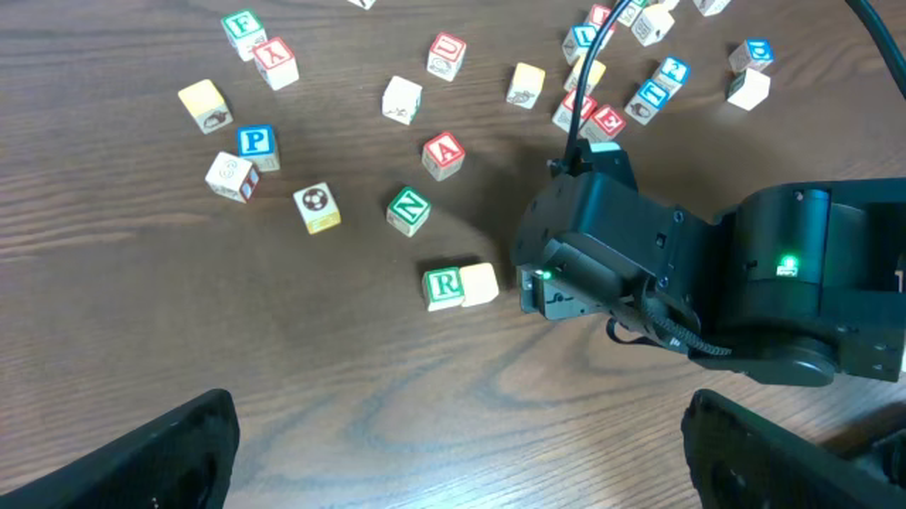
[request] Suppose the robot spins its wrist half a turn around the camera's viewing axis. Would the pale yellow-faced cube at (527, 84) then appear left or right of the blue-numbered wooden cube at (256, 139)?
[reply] left
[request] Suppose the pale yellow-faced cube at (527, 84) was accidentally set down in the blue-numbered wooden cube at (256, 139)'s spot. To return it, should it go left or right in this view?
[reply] right
